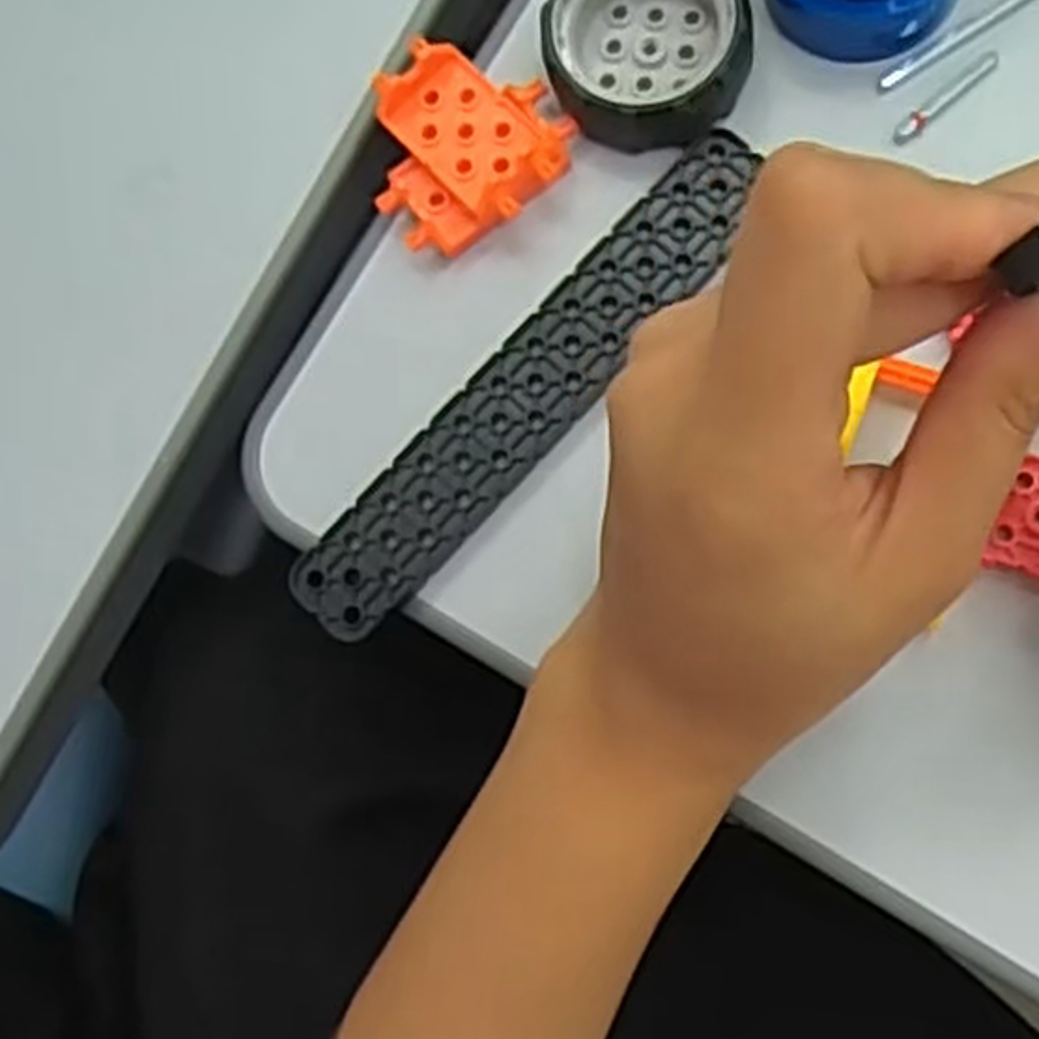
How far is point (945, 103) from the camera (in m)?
0.297
